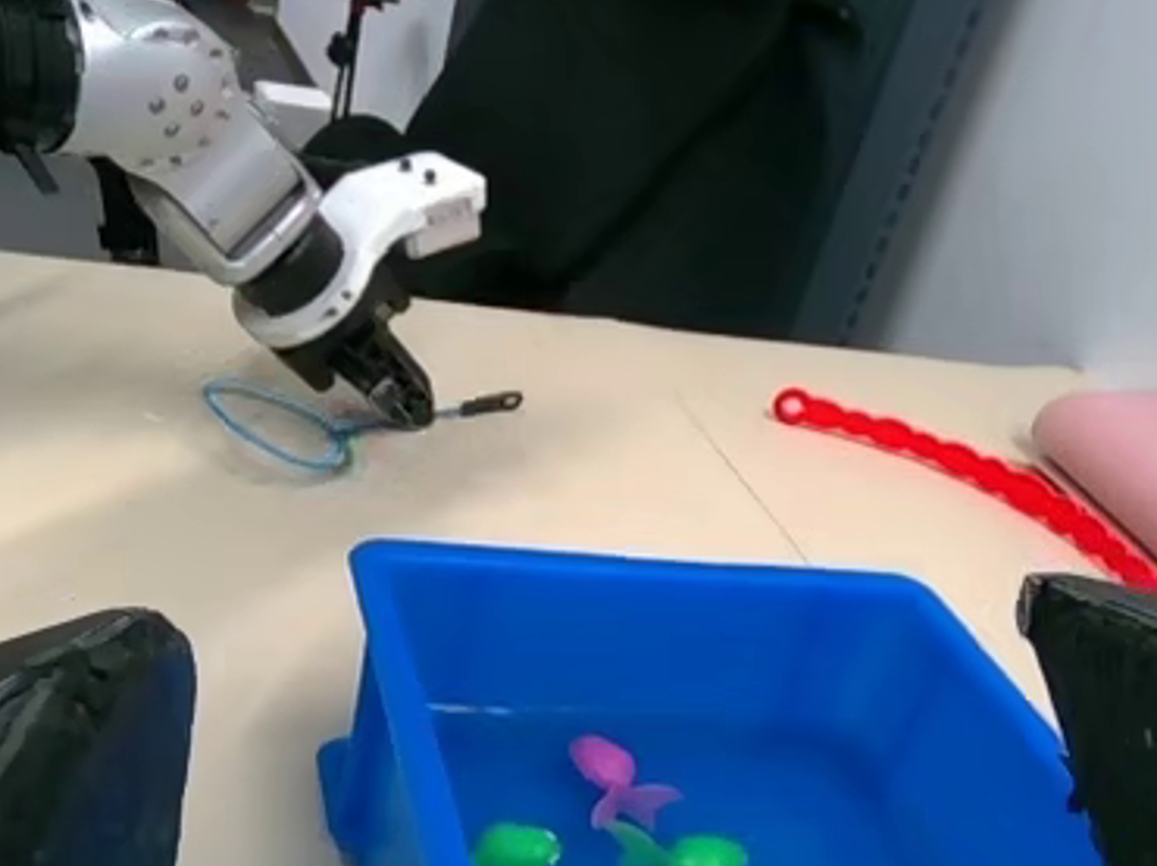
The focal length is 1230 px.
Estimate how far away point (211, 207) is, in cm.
46.4
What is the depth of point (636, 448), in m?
0.649
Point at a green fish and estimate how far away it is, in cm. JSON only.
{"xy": [702, 861], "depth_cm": 35.0}
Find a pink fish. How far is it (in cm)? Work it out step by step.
Pixel: (605, 767)
Edges: (574, 761), (653, 822)
Apparent span = √((653 - 574)² + (822 - 761)²) = 100 px
Physical span ≈ 3.0 cm
Distance from the camera = focal length × physical span / apparent span = 1230 × 3.0 / 100 = 36.9 cm
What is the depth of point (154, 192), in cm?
45.8
